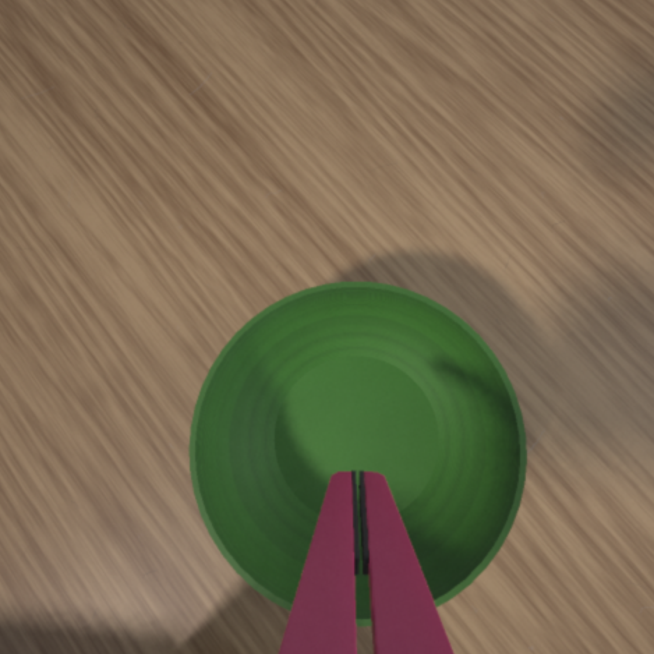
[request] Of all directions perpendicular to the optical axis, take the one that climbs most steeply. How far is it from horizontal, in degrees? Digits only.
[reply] 14
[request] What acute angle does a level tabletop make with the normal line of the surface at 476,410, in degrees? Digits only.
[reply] 32
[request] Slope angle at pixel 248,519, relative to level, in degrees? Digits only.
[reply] 63
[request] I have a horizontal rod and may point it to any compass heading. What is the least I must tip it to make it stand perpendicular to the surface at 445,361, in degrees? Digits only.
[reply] 35
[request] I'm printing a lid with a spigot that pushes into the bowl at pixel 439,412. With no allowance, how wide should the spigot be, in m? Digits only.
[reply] 0.10
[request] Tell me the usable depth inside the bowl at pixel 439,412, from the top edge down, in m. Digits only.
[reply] 0.03
